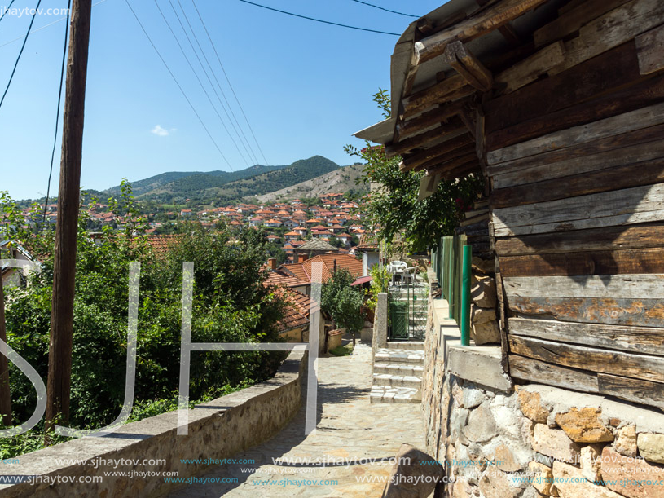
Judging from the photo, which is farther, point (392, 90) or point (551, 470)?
point (392, 90)

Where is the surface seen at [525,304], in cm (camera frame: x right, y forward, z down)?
(115, 283, 33)

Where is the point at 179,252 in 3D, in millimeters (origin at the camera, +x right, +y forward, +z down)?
(-2578, 7933, 55)

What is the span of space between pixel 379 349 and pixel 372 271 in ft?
13.7

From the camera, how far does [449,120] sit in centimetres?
397

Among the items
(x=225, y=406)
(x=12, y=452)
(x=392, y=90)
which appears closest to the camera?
(x=392, y=90)

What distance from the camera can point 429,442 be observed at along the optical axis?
525 centimetres

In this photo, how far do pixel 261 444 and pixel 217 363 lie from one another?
1.20 metres

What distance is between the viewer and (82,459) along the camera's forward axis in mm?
3328

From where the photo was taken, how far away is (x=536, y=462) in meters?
2.69

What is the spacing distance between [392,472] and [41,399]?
3.62m

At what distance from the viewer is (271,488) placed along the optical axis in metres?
4.36

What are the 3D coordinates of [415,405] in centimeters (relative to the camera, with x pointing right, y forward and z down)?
(150, 846, 280)

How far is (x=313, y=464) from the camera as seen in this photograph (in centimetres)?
495

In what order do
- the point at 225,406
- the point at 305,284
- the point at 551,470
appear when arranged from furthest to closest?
the point at 305,284
the point at 225,406
the point at 551,470

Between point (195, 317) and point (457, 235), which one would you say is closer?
point (457, 235)

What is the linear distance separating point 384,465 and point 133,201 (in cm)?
514

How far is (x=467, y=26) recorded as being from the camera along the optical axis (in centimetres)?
255

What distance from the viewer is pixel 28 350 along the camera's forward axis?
5.43 metres

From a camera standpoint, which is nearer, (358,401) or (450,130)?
(450,130)

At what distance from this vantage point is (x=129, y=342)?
18.3 feet

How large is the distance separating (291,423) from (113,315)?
3.26m

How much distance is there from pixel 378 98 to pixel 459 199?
2.48m
